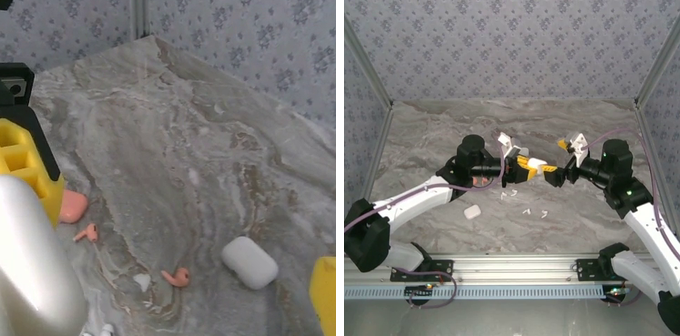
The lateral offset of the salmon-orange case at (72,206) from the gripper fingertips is 3 inches left.
